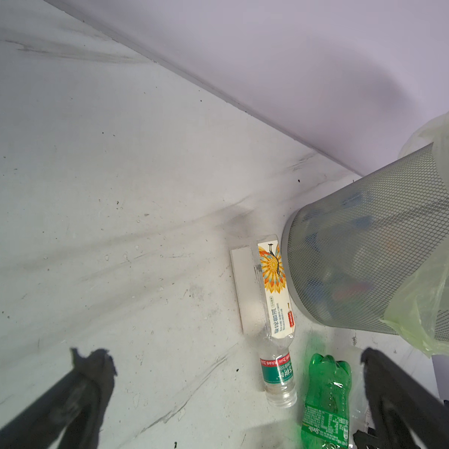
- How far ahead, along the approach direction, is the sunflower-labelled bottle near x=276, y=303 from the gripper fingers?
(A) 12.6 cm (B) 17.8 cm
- B
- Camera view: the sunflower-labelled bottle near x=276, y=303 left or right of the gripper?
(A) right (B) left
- A
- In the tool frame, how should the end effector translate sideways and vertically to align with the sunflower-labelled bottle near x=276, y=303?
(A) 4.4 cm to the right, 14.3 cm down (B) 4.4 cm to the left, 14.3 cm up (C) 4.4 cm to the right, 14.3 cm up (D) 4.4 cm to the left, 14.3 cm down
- A
